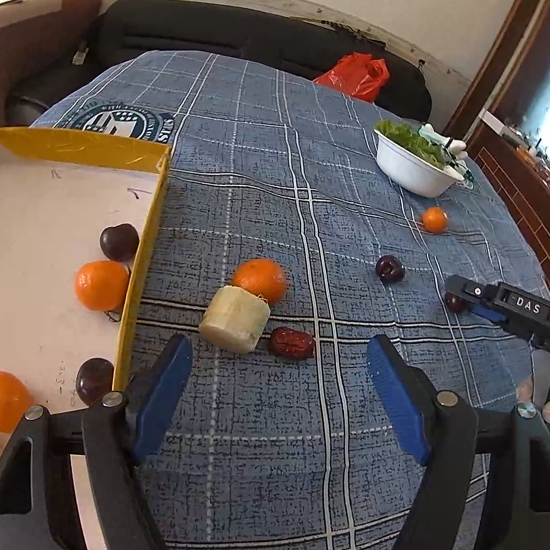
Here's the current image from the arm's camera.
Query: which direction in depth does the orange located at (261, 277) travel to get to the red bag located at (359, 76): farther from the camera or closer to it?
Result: Farther
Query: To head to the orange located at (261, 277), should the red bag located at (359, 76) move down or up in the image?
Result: Down
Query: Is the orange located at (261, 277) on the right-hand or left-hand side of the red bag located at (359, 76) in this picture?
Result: Left
